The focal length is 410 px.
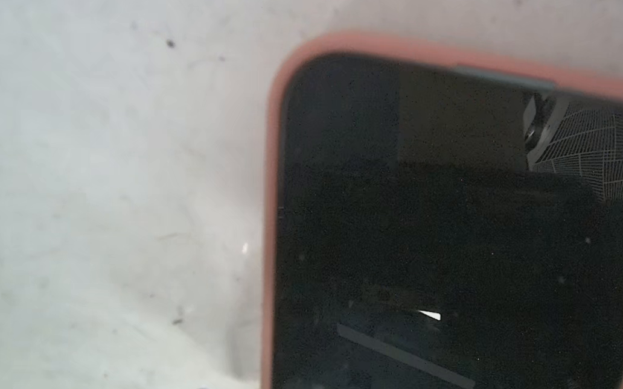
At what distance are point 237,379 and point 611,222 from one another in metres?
0.093

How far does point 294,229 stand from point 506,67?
49 mm

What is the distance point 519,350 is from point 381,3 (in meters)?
0.068

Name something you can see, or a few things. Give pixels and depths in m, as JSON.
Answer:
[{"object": "phone", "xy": [465, 253], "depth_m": 0.074}]

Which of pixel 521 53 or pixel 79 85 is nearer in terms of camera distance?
pixel 521 53

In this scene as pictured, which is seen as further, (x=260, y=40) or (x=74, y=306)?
(x=74, y=306)

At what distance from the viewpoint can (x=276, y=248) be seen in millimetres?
87

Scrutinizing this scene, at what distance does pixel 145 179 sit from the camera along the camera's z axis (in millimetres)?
94

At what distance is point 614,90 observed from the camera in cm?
5.5

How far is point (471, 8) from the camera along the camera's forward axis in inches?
2.29

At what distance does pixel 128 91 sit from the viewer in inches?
3.39

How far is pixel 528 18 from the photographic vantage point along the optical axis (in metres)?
0.056

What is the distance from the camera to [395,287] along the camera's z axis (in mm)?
82

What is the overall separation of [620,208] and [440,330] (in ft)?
0.136

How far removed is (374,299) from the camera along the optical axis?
0.084m

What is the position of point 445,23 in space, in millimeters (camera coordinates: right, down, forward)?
(21, -26, 61)

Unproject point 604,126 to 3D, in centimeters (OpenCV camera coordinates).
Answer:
(4.8, -1.0, 5.7)

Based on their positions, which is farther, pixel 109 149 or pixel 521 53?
pixel 109 149
